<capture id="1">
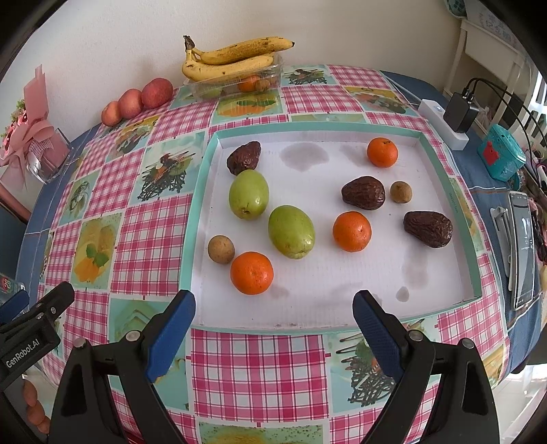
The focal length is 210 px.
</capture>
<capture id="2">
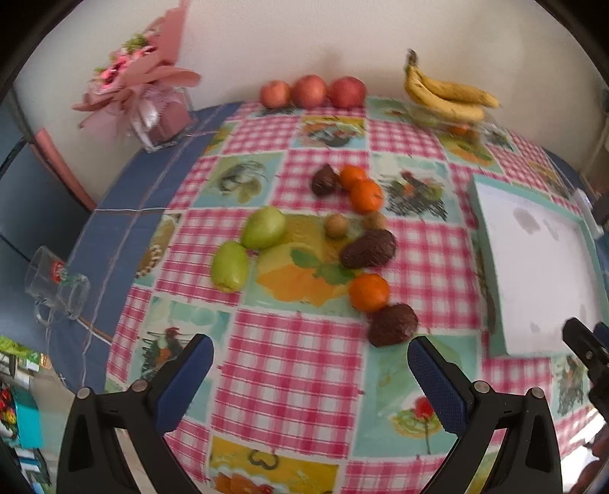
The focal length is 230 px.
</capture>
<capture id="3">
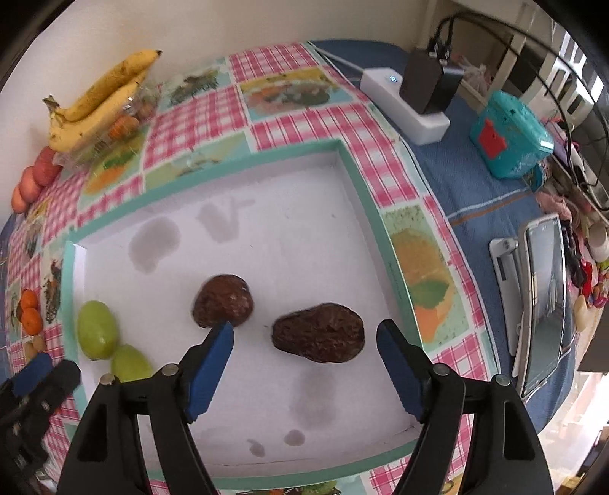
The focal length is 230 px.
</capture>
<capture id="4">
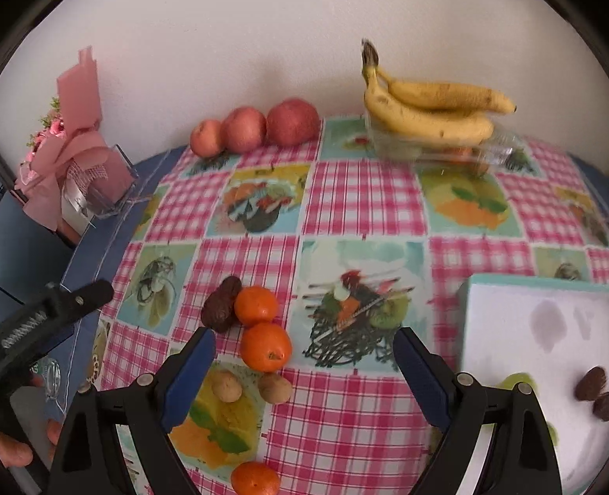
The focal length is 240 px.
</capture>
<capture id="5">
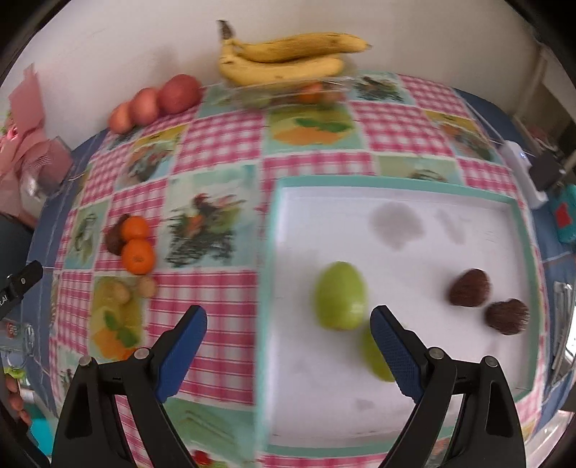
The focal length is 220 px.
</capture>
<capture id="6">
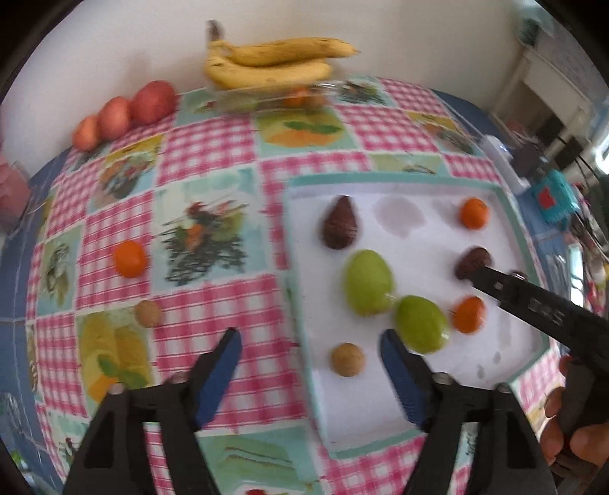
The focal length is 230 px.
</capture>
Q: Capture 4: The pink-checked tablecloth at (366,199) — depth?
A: 23.8 centimetres from the camera.
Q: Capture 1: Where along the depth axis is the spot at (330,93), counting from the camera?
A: 30.1 centimetres from the camera.
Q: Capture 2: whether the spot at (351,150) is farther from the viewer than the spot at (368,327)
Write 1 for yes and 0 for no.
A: 1
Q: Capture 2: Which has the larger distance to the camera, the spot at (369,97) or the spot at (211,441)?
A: That's the spot at (369,97).
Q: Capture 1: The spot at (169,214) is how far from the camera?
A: Around 23.0 centimetres.
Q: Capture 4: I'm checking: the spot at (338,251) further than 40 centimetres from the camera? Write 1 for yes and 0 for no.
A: 0
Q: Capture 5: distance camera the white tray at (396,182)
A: It's roughly 17.7 centimetres from the lens.
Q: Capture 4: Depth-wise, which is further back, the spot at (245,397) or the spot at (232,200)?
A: The more distant is the spot at (232,200).
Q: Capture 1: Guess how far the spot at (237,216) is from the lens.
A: 19.7 centimetres from the camera.
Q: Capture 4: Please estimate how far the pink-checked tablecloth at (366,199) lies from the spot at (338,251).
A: Looks like 6.7 centimetres.
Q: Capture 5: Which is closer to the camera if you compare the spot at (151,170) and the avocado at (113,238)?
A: That would be the avocado at (113,238).
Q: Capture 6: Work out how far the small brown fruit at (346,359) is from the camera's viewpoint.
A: 15.3 centimetres from the camera.
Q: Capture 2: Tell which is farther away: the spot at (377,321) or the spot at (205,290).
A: The spot at (205,290) is more distant.
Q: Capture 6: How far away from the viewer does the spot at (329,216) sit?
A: Looks like 18.4 centimetres.
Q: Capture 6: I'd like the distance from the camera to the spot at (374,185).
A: About 21.5 centimetres from the camera.
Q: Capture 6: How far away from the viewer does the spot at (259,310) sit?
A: Its depth is about 18.3 centimetres.
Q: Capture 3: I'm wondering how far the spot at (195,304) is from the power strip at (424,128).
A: Just about 24.7 centimetres.
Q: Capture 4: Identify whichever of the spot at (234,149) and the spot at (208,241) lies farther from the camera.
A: The farther one is the spot at (234,149).
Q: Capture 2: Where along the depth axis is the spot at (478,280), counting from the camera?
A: Its depth is about 20.1 centimetres.
